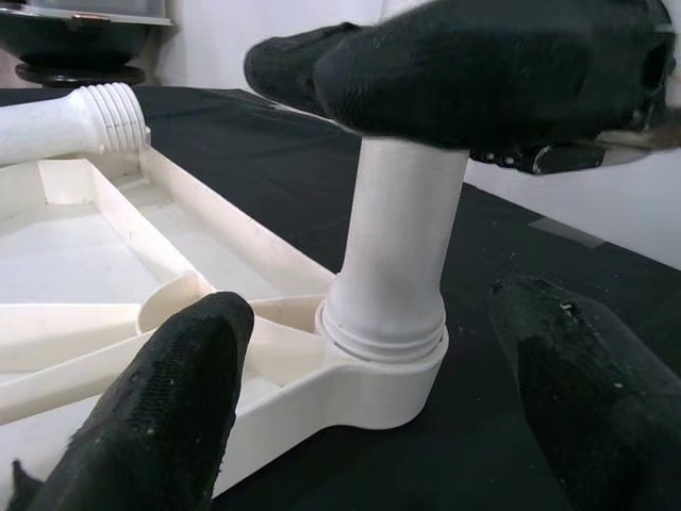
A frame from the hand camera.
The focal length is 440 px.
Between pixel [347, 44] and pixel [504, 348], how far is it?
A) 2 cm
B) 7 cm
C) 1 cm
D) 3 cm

B

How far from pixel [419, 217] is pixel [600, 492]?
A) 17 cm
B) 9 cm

B

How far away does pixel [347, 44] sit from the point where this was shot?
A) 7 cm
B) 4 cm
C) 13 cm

A

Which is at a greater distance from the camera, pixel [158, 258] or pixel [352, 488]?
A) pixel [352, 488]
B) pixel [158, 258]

B

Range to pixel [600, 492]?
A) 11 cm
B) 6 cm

B

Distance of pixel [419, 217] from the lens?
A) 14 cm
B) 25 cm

A

